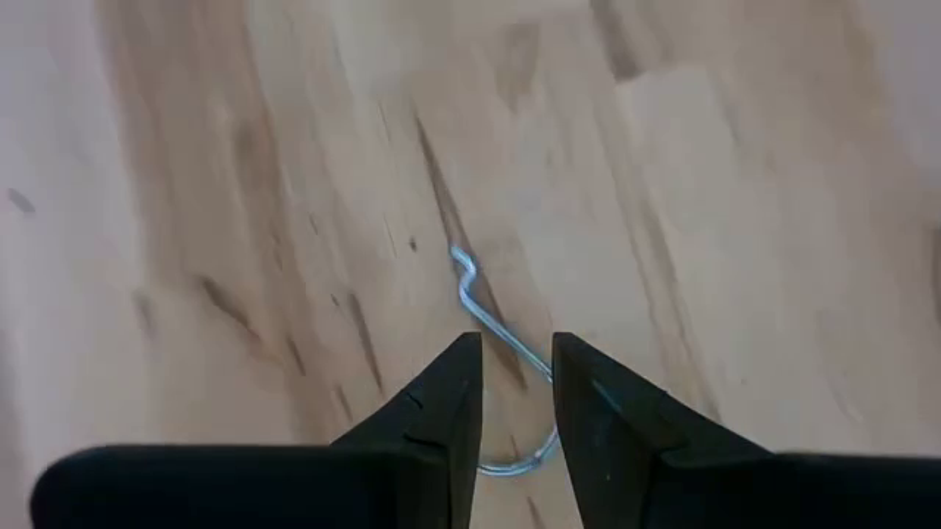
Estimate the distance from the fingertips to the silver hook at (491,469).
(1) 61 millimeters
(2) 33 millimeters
(1) 61 millimeters
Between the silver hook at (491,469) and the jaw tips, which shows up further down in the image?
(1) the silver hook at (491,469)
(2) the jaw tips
(1) the silver hook at (491,469)
